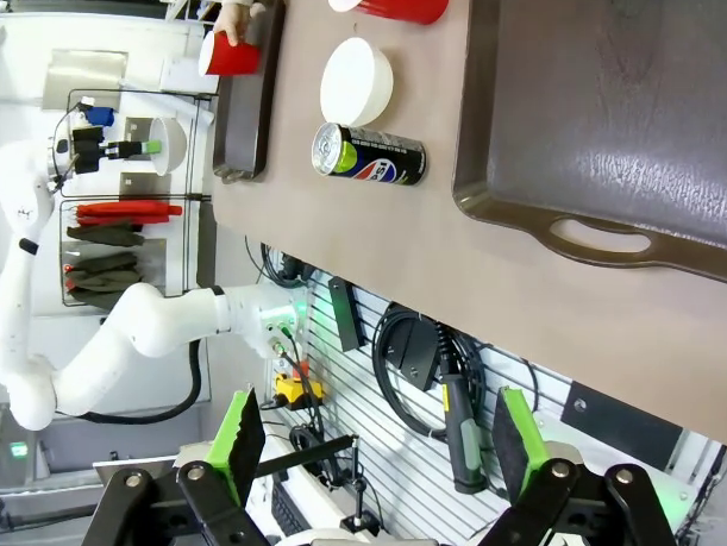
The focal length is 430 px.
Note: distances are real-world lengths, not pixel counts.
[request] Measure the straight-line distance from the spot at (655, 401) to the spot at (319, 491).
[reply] It comes to 79.0cm.
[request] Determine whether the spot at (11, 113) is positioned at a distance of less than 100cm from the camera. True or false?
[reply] false
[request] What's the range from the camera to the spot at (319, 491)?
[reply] It's 87.4cm away.
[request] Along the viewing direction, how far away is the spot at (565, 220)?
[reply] Depth: 32.4cm.
